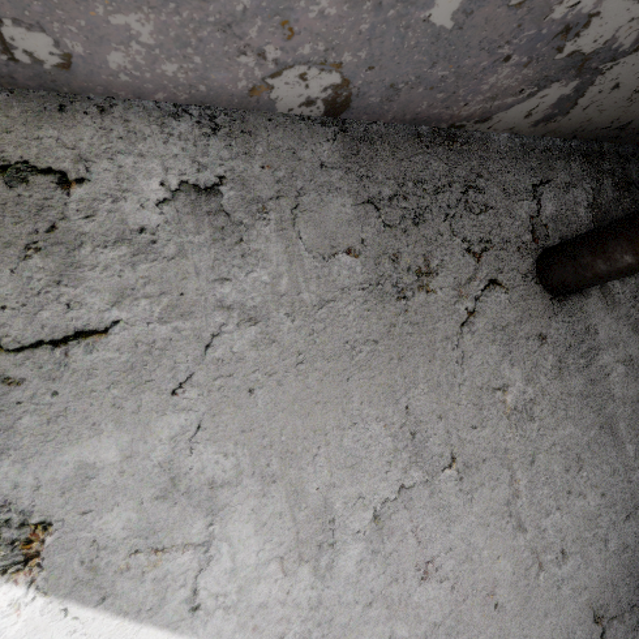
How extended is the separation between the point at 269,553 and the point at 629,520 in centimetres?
429

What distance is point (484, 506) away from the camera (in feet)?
12.4

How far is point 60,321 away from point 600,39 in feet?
16.2

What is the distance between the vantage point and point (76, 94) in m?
3.31

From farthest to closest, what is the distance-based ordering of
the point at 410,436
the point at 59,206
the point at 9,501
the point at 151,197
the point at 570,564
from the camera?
the point at 570,564, the point at 410,436, the point at 151,197, the point at 59,206, the point at 9,501

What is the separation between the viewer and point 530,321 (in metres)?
4.51

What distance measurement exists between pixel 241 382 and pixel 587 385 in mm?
4022

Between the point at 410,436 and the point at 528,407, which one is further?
the point at 528,407

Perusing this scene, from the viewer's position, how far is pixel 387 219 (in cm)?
409

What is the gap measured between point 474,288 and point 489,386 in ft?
3.39

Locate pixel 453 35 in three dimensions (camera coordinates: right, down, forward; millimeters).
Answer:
(1062, -2198, 3362)

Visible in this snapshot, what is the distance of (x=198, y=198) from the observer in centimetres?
346

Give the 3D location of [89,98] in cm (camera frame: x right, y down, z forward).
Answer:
(-166, -159, 334)

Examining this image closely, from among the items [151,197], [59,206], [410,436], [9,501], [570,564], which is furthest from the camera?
[570,564]

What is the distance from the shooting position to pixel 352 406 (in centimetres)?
353

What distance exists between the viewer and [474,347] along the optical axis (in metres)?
4.15

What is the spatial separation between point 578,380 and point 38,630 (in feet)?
17.3

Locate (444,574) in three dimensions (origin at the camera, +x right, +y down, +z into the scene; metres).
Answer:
(1.12, 2.29, 3.49)

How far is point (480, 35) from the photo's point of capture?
3.41 metres

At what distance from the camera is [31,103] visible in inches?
126

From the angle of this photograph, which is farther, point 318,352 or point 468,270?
point 468,270

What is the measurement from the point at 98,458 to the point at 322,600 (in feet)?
6.43

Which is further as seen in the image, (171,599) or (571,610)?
(571,610)
